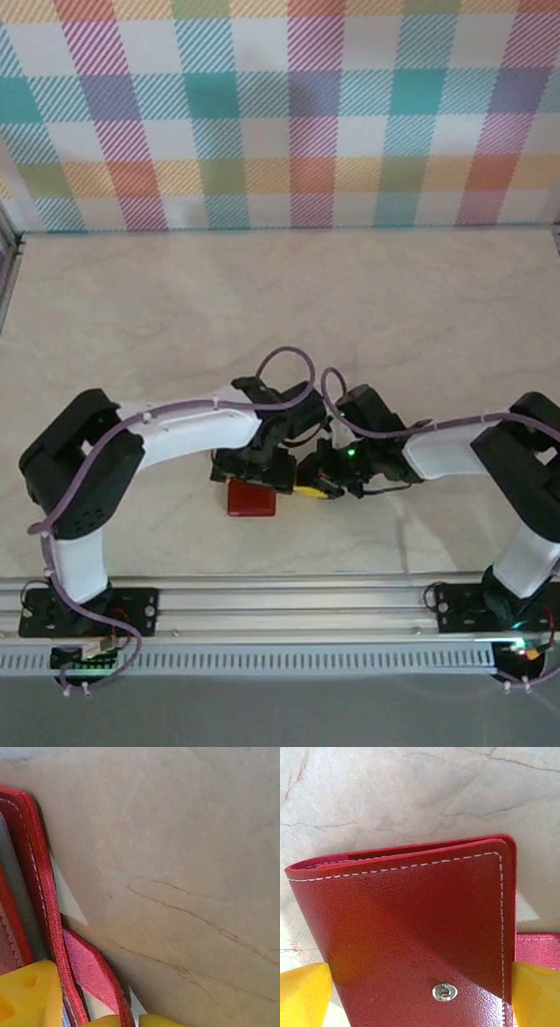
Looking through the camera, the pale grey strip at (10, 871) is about 9.8 centimeters away.
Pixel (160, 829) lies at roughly 6.2 centimeters from the camera.
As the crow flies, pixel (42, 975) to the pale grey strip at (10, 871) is 3.0 centimeters.
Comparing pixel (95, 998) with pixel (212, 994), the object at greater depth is pixel (95, 998).
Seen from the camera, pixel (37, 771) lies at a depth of 8.4 centimeters.
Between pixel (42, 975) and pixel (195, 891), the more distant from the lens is pixel (42, 975).
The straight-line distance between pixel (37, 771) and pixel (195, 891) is 4.8 centimeters.
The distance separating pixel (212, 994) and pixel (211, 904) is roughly 2.0 centimeters.
